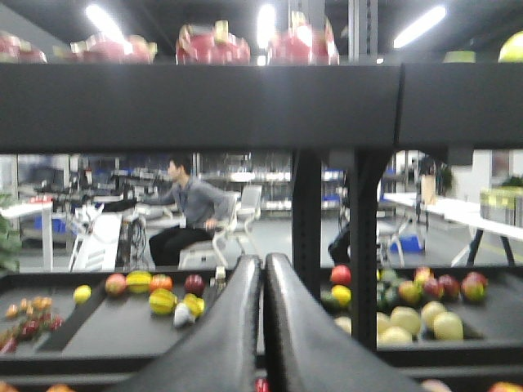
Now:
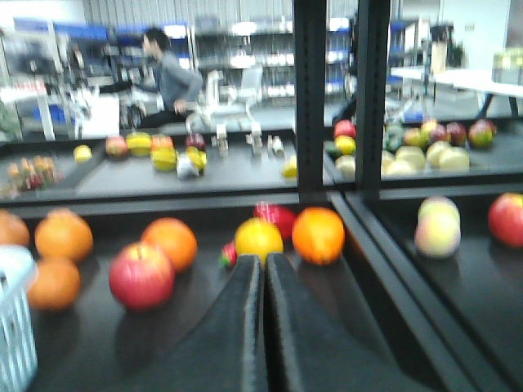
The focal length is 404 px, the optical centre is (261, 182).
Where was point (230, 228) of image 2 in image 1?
out of view
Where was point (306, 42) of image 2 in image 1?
[303, 222]
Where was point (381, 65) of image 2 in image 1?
[371, 243]
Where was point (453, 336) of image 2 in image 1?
out of view
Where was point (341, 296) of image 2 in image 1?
out of view
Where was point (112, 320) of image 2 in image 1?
out of view
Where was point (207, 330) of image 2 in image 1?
on the gripper
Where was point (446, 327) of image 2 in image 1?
out of view
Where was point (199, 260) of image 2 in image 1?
out of view
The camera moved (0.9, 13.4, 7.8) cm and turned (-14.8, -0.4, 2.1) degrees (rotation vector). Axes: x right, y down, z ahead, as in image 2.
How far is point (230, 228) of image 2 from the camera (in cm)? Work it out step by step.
Same point in image 1: out of view, so can't triangulate
Depth by eye: about 88.3 cm
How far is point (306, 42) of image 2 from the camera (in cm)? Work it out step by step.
Same point in image 1: (303, 222)
Lens distortion: small
Corrected for the turn = (303, 222) rotated by (14.8, 0.4, -2.1) degrees = (306, 115)
Parallax in y = 115 - 42 = 73 px
Pixels from centre = 115 - 182 = -67 px
Depth = (focal length * move down - pixels from centre * move ahead) / parallax = (404 * 13.4 - (-67) * 7.8) / 73 = (5413.6 - (-522.6)) / 73 = 5936.2 / 73 = 81.3 cm
